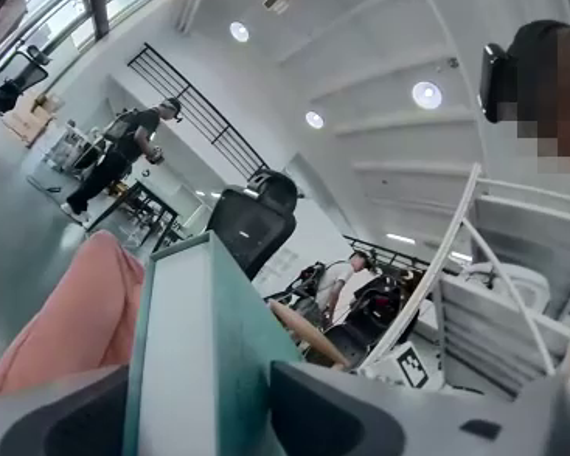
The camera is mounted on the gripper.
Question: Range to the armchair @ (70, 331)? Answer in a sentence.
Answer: Its depth is about 22 centimeters.

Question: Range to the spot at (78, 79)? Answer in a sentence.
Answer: Its depth is about 312 centimeters.

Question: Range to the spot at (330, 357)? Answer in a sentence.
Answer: Its depth is about 82 centimeters.

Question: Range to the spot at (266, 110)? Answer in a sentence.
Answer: Its depth is about 696 centimeters.

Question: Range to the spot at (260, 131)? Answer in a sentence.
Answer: Its depth is about 700 centimeters.

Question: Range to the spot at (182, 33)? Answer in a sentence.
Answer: Its depth is about 513 centimeters.

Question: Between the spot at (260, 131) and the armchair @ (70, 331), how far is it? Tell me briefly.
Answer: About 747 centimeters apart.

